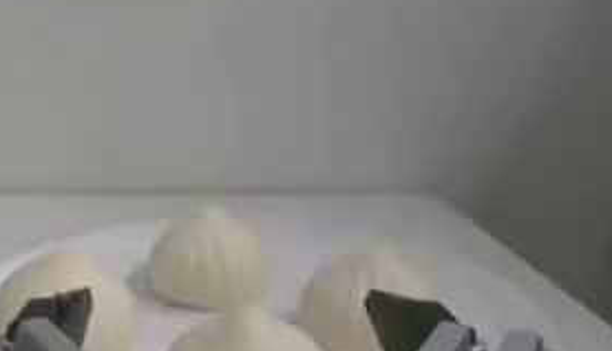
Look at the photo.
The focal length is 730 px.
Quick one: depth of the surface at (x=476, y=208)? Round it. I'd say 75 cm.
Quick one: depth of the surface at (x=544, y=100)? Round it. I'd say 73 cm.
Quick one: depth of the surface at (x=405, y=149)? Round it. I'd say 72 cm.
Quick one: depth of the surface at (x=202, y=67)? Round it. I'd say 66 cm.
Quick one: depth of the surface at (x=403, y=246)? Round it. I'd say 62 cm.
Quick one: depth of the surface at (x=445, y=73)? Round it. I'd say 71 cm.
